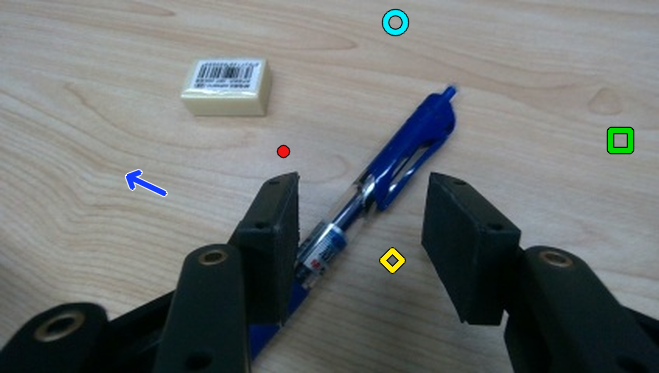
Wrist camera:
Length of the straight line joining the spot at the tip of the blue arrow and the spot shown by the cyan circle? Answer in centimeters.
13.7 cm.
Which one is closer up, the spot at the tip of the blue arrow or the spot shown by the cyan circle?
The spot at the tip of the blue arrow.
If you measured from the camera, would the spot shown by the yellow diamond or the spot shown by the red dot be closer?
The spot shown by the yellow diamond.
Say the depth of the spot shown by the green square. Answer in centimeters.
12.5 cm.
